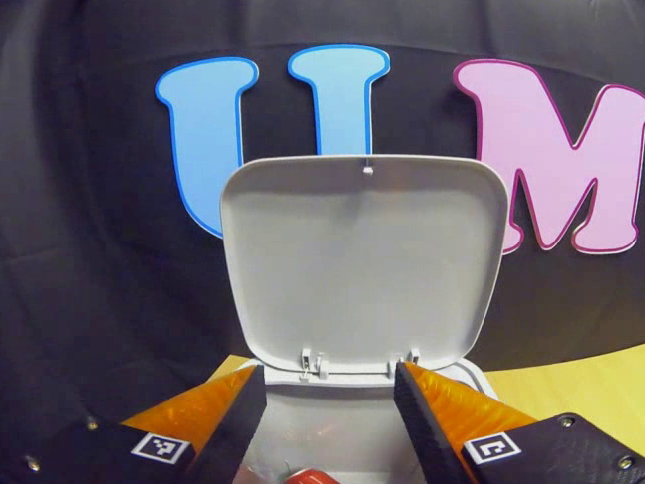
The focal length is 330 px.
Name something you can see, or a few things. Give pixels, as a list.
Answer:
- small white plastic desktop bin (348, 446)

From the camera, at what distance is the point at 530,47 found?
0.941 ft

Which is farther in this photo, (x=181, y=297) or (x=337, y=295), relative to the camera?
(x=181, y=297)

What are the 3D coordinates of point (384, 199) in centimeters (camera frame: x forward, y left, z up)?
(19.7, -3.9, 3.0)

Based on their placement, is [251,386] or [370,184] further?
[370,184]

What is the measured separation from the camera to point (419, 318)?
23.7 cm

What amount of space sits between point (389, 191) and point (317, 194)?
4.5cm

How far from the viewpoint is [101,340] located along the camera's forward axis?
23.05 inches

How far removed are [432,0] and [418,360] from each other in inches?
19.40

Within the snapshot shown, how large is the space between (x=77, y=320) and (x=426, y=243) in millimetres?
736

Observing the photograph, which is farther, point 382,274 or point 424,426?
point 382,274

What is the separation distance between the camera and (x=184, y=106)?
39.1 cm

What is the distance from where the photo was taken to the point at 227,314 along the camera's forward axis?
54.2cm

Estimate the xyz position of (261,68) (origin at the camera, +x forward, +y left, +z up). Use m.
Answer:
(0.364, 0.083, 0.263)

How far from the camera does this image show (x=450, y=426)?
83mm

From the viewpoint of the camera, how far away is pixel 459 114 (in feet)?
1.146

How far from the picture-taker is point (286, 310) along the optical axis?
24.3cm

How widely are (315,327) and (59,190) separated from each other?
59.7 centimetres
